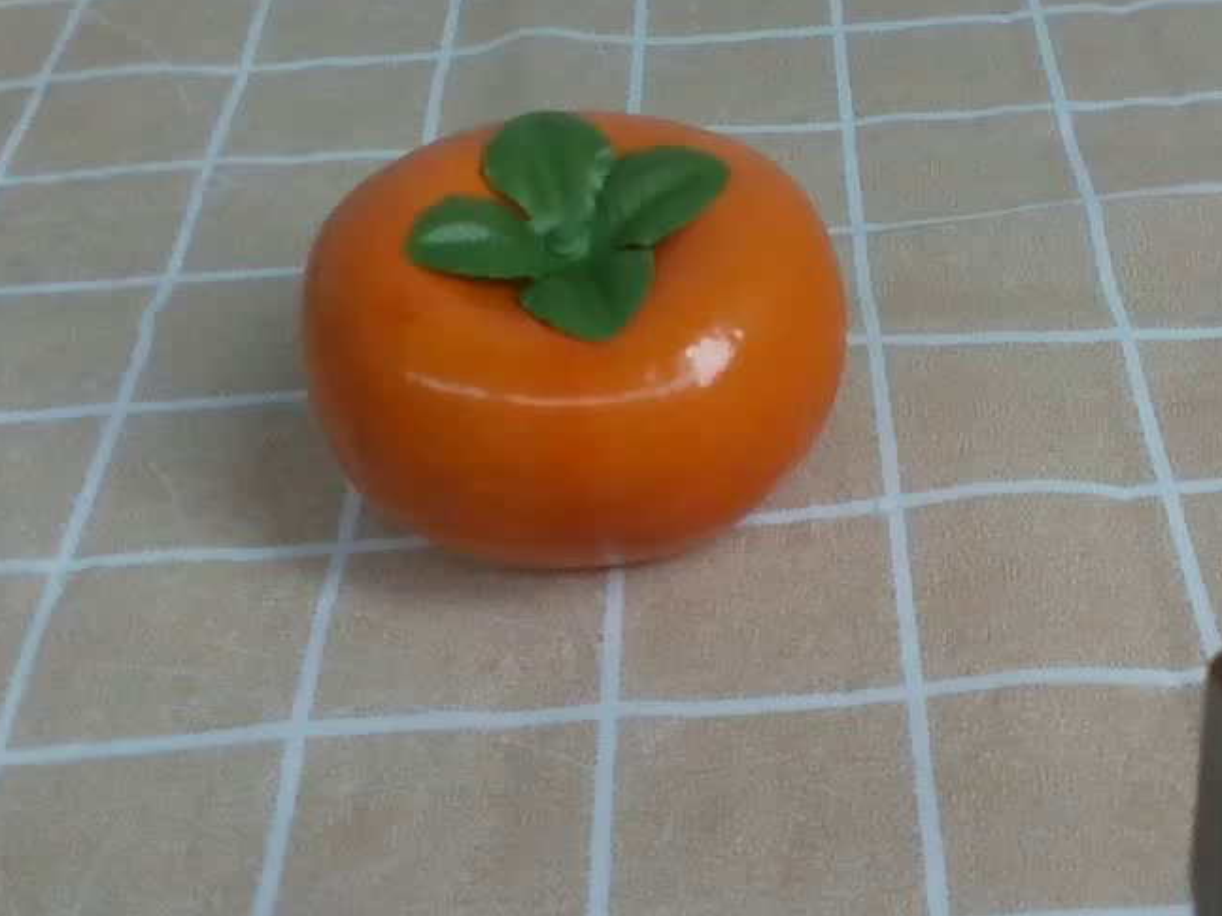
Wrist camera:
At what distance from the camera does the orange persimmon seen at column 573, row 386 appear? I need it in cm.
25.3 centimeters.

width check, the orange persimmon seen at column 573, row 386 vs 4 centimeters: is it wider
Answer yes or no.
Yes.

